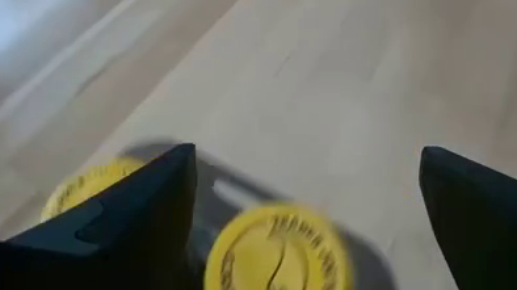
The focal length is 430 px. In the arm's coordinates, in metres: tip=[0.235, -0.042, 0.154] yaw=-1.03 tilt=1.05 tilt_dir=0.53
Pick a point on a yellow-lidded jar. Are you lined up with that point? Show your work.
Yellow-lidded jar: pixel (277, 277)
Going straight down, the gripper lands at: (285, 240)
Gap right in the picture ≈ -0.003 m
Gap up in the picture ≈ -0.012 m
Picture right, in the arm's axes = (cos(yaw), sin(yaw)) = (cos(-1.03), sin(-1.03)) = (0.515, -0.857)
Picture up, in the arm's axes = (-sin(yaw), cos(yaw)) = (0.857, 0.515)
Move = gap right × picture right + gap up × picture up = -0.003 × (0.515, -0.857) + (-0.012) × (0.857, 0.515) = (-0.012, -0.004) m
Goal = tip + move = (0.235, -0.042) + (-0.012, -0.004) = (0.223, -0.046) m
Distance to move = √((-0.012)² + (-0.004)²) = 0.013 m
Lined up (within 0.02 m)? 0.013 < 0.02, so yes
